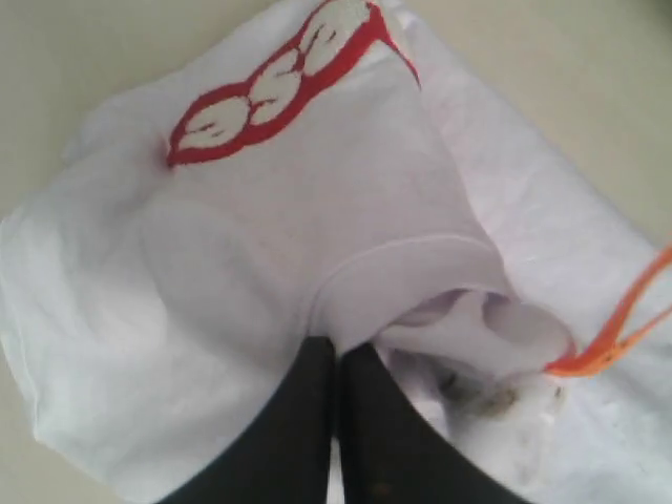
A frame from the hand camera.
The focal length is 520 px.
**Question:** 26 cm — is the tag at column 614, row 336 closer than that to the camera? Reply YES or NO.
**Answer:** YES.

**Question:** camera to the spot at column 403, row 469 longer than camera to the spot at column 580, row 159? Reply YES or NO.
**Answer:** NO.

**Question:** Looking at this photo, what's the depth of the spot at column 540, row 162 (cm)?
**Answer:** 24.5 cm.

